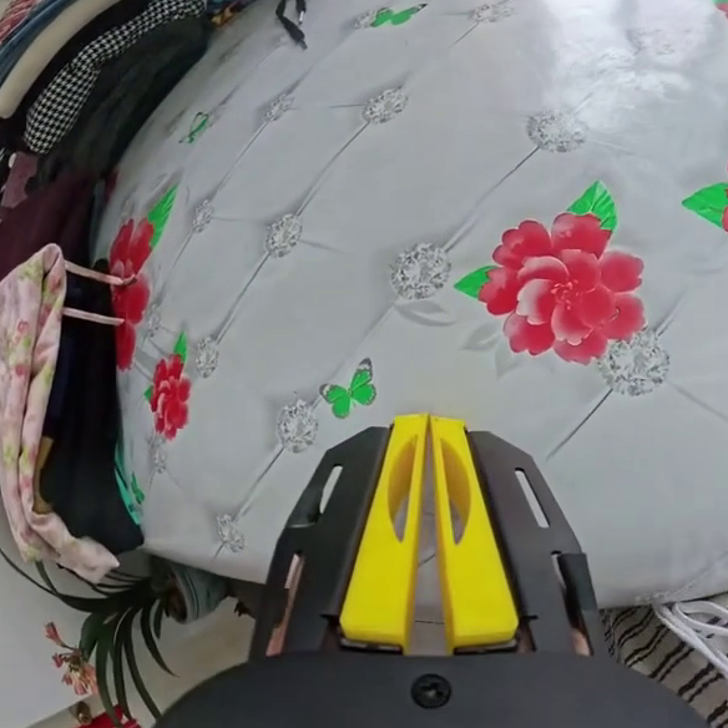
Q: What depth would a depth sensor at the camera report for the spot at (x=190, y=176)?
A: approximately 36.8 centimeters
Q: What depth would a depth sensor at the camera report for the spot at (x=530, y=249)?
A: approximately 17.6 centimeters
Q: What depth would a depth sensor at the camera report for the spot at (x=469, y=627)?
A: approximately 5.1 centimeters
